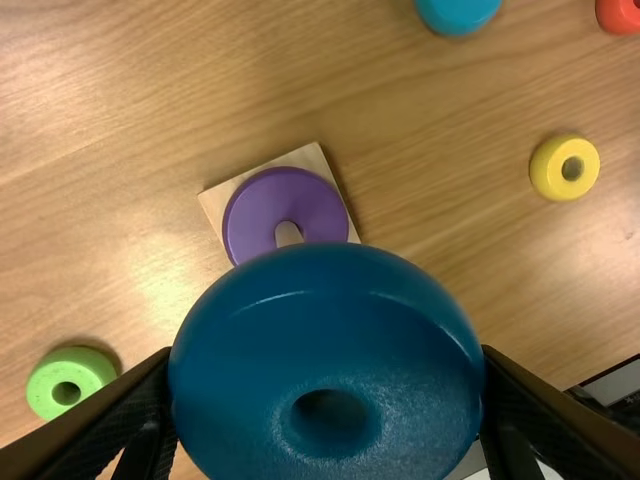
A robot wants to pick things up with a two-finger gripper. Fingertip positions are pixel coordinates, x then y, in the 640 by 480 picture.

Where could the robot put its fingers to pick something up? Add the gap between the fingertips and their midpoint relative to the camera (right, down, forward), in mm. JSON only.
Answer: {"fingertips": [[548, 212], [564, 121]], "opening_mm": 69, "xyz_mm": [177, -53, 295]}

